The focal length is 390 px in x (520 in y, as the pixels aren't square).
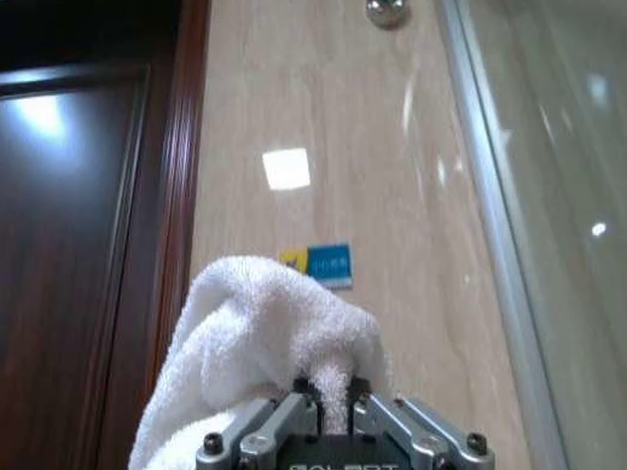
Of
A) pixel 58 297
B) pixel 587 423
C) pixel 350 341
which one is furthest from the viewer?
pixel 58 297

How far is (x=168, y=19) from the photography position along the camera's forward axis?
3.166 feet

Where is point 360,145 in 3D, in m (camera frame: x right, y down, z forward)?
(0.082, -0.117, 0.695)

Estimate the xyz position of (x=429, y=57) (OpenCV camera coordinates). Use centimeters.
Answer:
(21.6, -24.9, 74.7)

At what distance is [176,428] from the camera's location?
0.194 meters

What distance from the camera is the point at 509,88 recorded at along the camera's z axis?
69.0 centimetres

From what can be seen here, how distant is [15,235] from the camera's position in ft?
2.653

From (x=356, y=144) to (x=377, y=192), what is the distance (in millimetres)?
83

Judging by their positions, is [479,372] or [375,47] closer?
[479,372]

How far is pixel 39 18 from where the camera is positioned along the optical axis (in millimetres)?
985

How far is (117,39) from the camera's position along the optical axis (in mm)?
965

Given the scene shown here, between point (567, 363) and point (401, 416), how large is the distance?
443 millimetres

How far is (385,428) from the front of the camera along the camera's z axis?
0.470ft

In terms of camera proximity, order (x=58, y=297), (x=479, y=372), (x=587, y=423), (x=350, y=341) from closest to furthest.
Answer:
(x=350, y=341), (x=587, y=423), (x=479, y=372), (x=58, y=297)

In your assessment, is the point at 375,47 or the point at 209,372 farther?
the point at 375,47

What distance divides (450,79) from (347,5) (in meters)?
0.254

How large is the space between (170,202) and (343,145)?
0.312m

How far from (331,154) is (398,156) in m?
0.114

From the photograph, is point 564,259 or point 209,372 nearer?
point 209,372

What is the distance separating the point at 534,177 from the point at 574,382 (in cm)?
25.2

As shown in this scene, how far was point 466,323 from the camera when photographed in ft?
1.840

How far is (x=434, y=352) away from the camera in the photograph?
0.552 metres

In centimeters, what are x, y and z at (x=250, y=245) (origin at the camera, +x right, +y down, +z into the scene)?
(-10.2, 1.3, 63.8)
